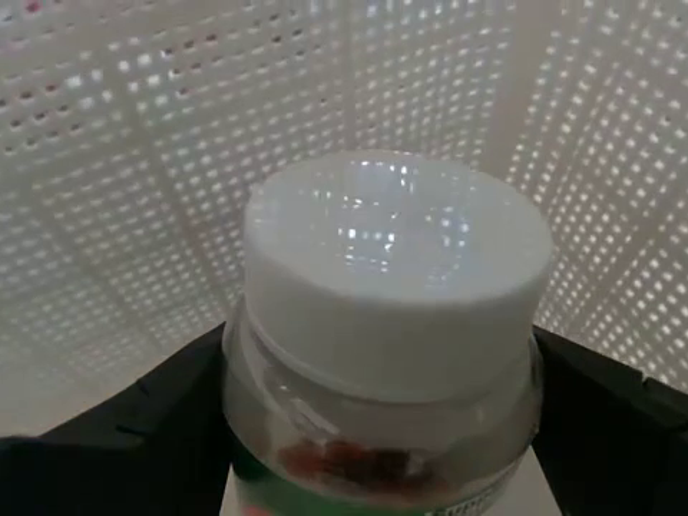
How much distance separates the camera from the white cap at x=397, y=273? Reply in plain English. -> That's 0.069 m.
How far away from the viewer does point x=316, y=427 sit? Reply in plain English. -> About 0.072 m.
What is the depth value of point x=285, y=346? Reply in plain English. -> Roughly 0.071 m from the viewpoint.
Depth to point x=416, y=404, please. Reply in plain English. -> Point x=416, y=404 sits about 0.071 m away.
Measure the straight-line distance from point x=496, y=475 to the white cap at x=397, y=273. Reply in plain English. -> About 0.039 m.
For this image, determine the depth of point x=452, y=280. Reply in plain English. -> I'd estimate 0.068 m.
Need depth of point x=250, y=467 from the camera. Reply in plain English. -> I'd estimate 0.080 m.
